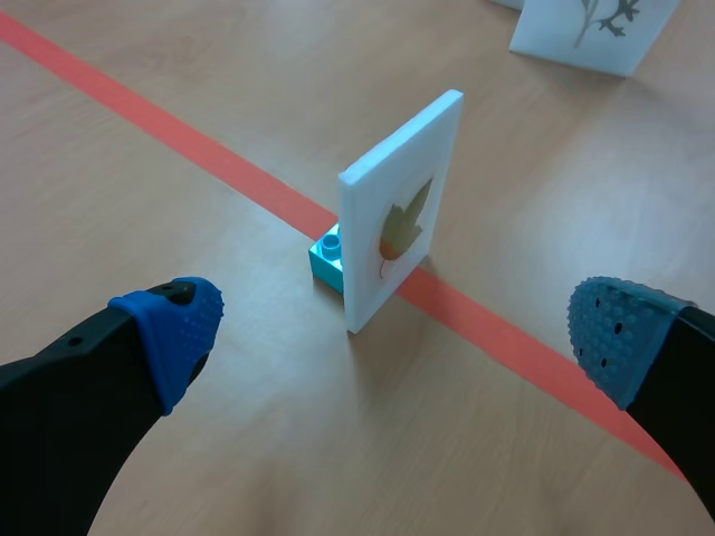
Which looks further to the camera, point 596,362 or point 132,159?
point 132,159

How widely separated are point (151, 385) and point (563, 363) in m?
0.167

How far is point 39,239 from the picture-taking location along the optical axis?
211 millimetres

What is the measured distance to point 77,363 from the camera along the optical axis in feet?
0.232

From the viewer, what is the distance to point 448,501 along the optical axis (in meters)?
0.162

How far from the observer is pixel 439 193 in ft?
0.599

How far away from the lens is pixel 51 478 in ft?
0.217

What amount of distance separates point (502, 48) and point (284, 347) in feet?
0.862

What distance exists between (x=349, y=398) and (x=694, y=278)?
7.19 inches

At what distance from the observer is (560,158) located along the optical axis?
0.839ft

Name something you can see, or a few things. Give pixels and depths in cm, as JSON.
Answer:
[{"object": "small blue brick", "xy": [327, 254], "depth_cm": 19.0}]

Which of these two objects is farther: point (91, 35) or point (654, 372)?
point (91, 35)

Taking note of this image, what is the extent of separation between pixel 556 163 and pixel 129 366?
0.247 metres

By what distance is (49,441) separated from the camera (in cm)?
6.6

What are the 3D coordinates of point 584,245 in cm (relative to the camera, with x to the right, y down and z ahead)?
(11.5, -1.6, 22.5)

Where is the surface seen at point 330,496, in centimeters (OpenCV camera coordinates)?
(-1.1, 8.1, 16.1)

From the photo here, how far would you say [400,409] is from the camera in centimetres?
17.9

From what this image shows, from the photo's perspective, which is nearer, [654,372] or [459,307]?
[654,372]
